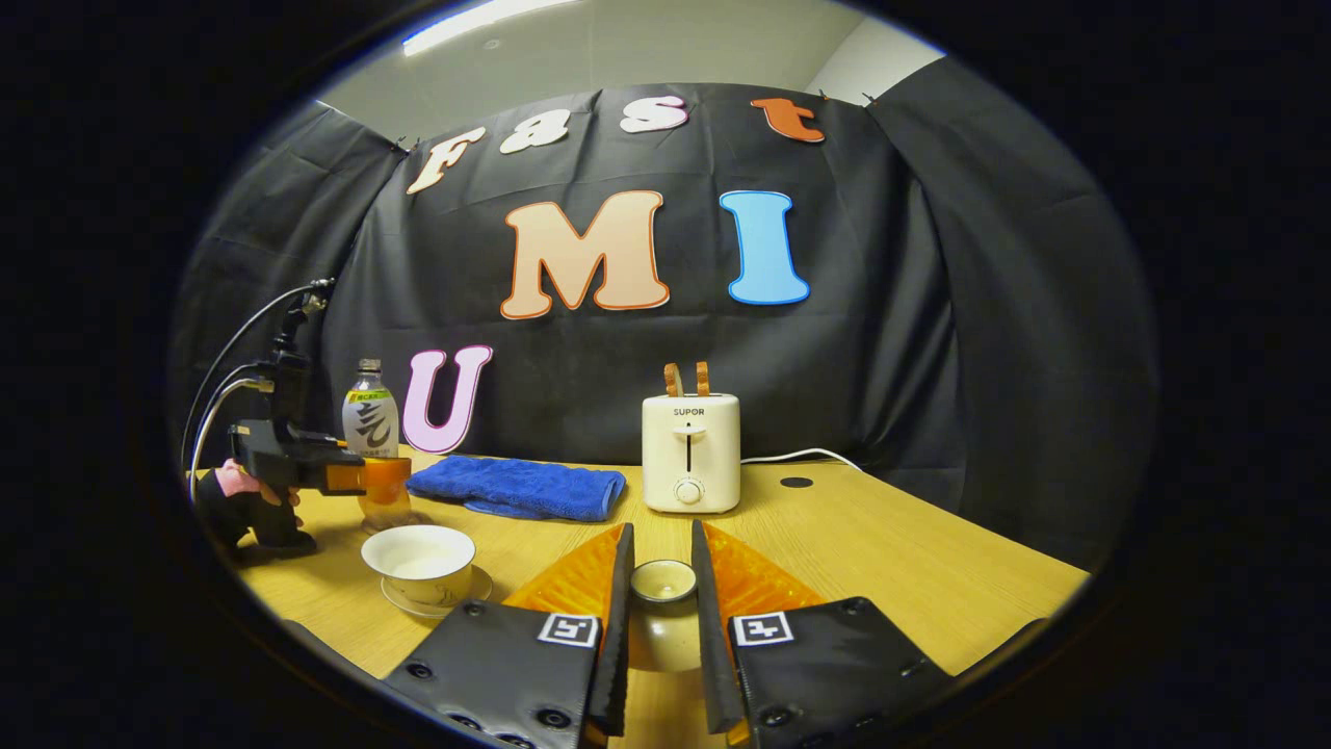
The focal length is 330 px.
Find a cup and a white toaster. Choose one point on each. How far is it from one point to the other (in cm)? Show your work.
Cup: at (662, 584), depth ≈ 10.8 cm
White toaster: at (690, 422), depth ≈ 41.2 cm
Offset in the image plane ≈ 4.5 cm
Depth offset = 41.2 − 10.8 = 30.4 cm
Straight-line distance = √(offset in the image plane² + depth offset²) = √(4.5² + 30.4²) = 30.7 cm
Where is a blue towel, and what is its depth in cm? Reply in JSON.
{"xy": [501, 487], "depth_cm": 42.4}
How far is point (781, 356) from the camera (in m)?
0.663
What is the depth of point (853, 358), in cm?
64.2
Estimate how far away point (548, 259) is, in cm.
69.6
